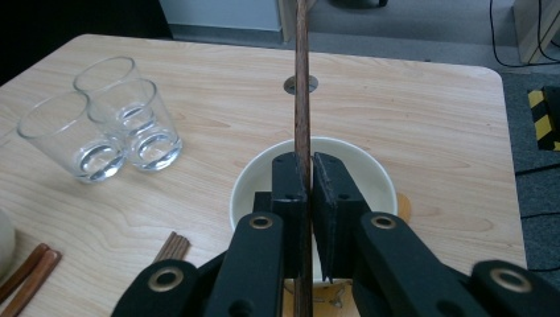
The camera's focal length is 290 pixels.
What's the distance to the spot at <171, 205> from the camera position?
It's 30.6 centimeters away.
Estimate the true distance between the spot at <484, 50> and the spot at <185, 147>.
Approximately 153.2 centimeters.
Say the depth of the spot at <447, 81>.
Estimated at 37.2 centimeters.
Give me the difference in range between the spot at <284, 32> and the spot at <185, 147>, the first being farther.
124.6 centimeters, approximately.
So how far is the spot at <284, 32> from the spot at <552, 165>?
About 131.9 centimeters, straight-line.
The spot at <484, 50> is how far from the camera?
Around 133.3 centimeters.
